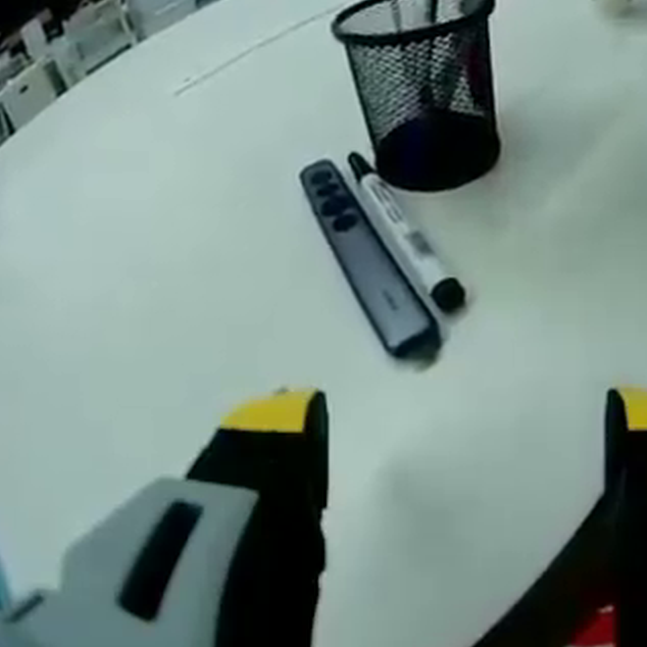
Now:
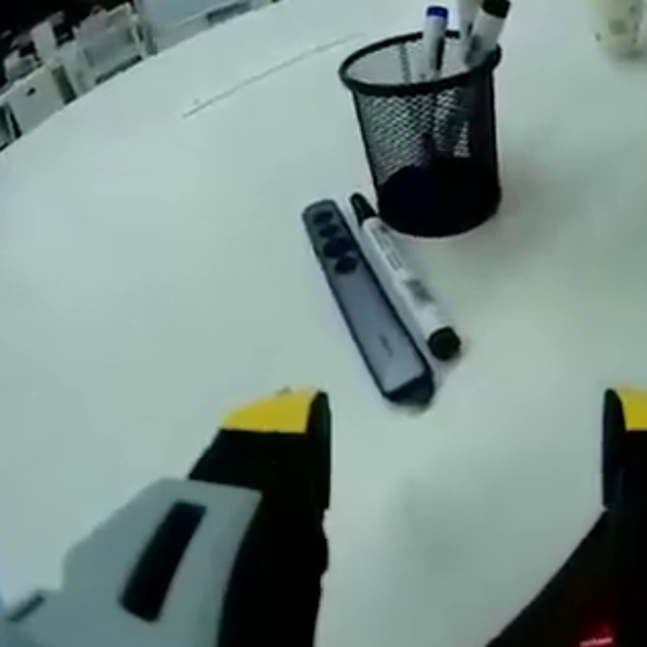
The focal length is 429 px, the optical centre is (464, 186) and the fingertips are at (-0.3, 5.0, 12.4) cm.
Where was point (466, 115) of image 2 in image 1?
[462, 63]
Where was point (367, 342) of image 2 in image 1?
[370, 297]
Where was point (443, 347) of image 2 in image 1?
[448, 299]
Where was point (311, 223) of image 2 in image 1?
[308, 183]
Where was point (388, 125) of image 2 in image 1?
[384, 76]
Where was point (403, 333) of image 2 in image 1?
[406, 287]
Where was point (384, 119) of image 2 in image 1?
[379, 70]
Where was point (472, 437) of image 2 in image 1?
[476, 398]
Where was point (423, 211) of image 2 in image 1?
[421, 166]
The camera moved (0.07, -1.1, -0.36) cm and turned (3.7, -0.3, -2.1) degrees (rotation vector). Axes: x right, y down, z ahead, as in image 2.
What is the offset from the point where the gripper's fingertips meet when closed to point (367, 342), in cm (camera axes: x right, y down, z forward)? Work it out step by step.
Same point in image 1: (370, 297)
Lens distortion: too large to triangulate
Depth ≈ 18.2 cm
Right of the camera ≈ -4.4 cm
Down from the camera ≈ 7.0 cm
From the fingertips = (right, down, depth) − fingertips = (-4.4, 7.0, 18.2) − (-0.3, 5.0, 12.4) = (-4.1, 2.0, 5.8) cm
Between the fingers? no
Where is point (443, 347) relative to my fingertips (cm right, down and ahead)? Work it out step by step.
Same point in image 1: (448, 299)
Lens distortion: too large to triangulate
Depth ≈ 18.2 cm
Right of the camera ≈ -0.9 cm
Down from the camera ≈ 7.2 cm
From the fingertips = (right, down, depth) − fingertips = (-0.9, 7.2, 18.2) − (-0.3, 5.0, 12.4) = (-0.6, 2.2, 5.8) cm
Between the fingers? no
